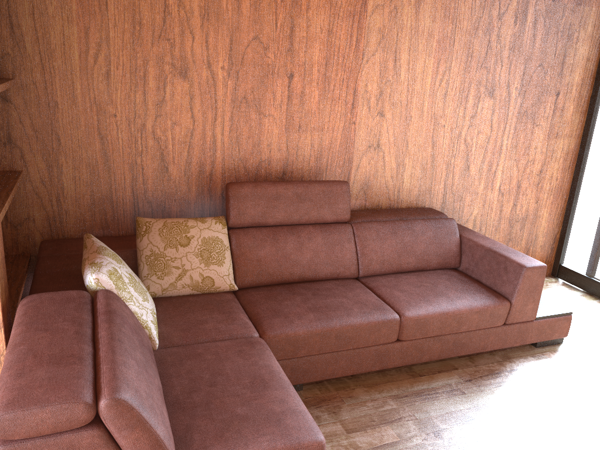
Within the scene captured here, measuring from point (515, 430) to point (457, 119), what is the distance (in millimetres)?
1717

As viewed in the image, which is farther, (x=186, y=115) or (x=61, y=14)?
(x=186, y=115)

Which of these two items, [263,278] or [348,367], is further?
[263,278]

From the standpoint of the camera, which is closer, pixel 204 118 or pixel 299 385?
pixel 299 385

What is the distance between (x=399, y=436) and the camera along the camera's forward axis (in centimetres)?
194

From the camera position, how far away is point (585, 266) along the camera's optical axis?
3.45 m

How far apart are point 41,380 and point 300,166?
5.76 ft

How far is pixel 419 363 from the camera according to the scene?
8.02ft

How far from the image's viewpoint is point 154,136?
2.39 metres

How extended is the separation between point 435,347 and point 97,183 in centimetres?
171

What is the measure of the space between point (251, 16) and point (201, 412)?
175cm

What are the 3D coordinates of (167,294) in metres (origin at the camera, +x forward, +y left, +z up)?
(2.20, 0.60, -0.28)

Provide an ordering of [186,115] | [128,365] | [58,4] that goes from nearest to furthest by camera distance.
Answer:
[128,365] → [58,4] → [186,115]

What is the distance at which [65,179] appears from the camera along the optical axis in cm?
230

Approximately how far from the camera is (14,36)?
81.6 inches

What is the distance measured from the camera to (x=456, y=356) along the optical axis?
2445mm

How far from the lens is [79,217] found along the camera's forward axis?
237cm

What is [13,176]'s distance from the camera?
2.11 metres

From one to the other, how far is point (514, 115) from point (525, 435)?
75.4 inches

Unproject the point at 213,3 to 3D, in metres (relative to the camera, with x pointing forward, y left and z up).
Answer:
(2.32, 0.42, 1.00)

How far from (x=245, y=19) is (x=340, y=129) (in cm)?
72

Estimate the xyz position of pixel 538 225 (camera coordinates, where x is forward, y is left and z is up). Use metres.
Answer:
(3.50, -1.55, 0.02)

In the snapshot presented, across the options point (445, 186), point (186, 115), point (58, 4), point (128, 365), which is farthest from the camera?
point (445, 186)
